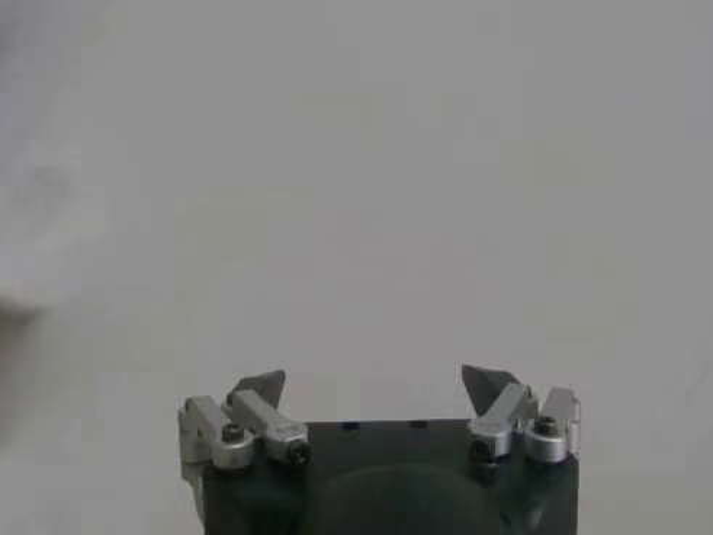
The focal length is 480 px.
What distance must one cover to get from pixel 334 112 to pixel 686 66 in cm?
33.0

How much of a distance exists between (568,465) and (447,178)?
14.10 inches

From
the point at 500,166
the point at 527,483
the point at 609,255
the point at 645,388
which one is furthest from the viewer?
the point at 500,166

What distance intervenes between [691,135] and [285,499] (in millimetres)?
439

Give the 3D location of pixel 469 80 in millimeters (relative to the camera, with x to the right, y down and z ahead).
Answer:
(116, -191, 491)

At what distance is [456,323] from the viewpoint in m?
0.432

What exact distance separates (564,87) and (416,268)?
0.228 meters

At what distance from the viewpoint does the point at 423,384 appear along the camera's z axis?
0.424m

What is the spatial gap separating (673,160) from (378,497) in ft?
1.321

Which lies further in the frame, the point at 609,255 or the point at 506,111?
the point at 506,111

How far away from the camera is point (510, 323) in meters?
0.410

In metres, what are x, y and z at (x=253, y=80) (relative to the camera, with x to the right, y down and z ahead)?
(-0.112, -0.203, 0.526)

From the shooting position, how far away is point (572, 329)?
15.08 inches

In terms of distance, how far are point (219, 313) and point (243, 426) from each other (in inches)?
12.83

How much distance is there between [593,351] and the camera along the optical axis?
1.214ft

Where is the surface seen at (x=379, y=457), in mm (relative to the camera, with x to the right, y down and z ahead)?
(8, 62, 156)

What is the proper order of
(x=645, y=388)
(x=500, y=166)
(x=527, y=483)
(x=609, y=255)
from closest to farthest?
(x=527, y=483), (x=645, y=388), (x=609, y=255), (x=500, y=166)

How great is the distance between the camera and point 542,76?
47.2cm

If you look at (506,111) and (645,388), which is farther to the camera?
(506,111)

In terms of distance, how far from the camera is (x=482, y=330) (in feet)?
1.374

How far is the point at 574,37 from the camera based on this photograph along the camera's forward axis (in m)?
0.473

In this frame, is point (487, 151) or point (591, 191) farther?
point (487, 151)

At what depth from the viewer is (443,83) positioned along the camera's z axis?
497 millimetres
